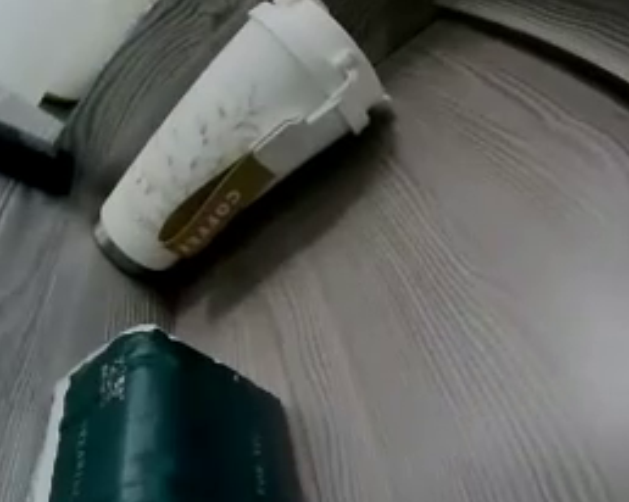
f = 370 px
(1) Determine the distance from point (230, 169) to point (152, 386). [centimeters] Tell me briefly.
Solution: In the real scene, point (230, 169) and point (152, 386) are separated by 13.7 centimeters, point to point.
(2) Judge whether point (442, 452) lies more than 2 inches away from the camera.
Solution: Yes
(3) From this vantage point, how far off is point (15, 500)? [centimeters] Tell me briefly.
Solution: Looking through the camera, point (15, 500) is about 8.4 centimeters away.
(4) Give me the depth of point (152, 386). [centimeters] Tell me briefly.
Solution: In this image, the depth of point (152, 386) is roughly 9.1 centimeters.
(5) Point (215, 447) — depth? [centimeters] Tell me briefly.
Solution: The camera is separated from point (215, 447) by 9.3 centimeters.
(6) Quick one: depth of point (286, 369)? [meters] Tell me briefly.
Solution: Along the camera's viewing axis, point (286, 369) is 0.176 meters out.
